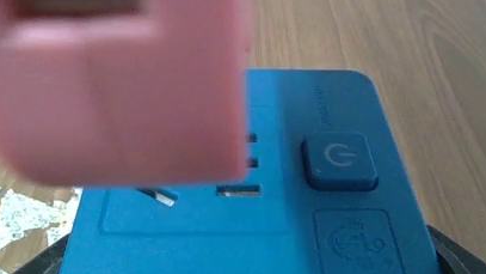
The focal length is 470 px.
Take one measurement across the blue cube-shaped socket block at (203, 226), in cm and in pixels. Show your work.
Actual size ≈ 5.6 cm
Edge pixels: (74, 226), (425, 226)
Size in the image = 425 - 74 = 351 px
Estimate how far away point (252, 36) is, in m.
0.291
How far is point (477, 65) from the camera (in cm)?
27.3
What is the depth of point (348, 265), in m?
0.070
